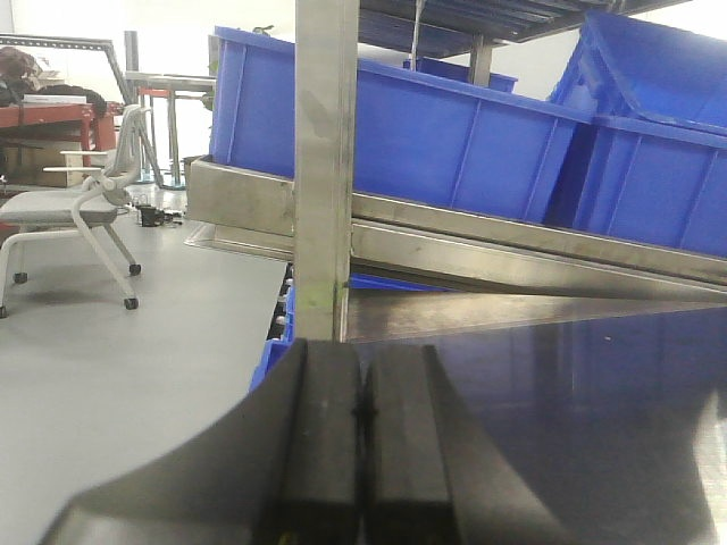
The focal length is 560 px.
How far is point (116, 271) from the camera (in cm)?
234.4
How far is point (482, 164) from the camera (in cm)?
71.4
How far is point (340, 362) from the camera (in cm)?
10.7
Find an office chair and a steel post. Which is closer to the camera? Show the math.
Office chair: pixel (80, 204), depth: about 225.7 cm
Steel post: pixel (326, 170), depth: about 60.2 cm
Compare the depths: 60.2 < 225.7
Closer to the camera: steel post
